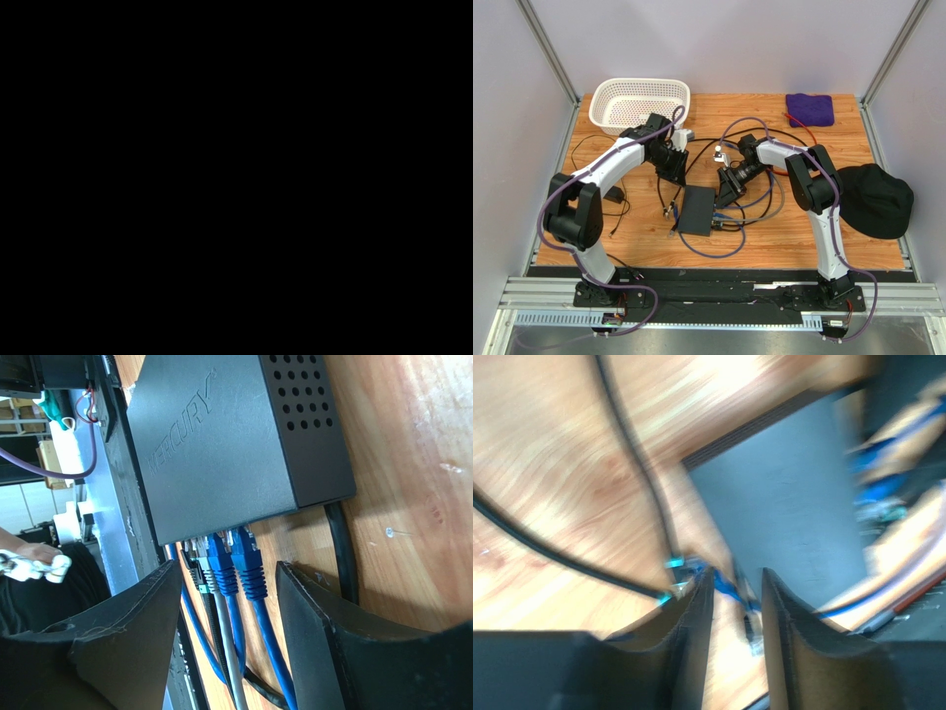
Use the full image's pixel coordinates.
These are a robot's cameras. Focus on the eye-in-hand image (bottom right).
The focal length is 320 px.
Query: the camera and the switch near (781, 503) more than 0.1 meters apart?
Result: yes
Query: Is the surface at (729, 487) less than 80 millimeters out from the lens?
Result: no
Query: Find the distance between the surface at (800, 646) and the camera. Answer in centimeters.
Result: 6.2 centimeters
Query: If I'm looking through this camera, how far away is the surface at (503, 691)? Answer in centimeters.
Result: 3.1 centimeters
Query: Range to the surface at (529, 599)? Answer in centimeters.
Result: 21.7 centimeters
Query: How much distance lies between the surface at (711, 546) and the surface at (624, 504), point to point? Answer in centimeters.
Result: 6.9 centimeters
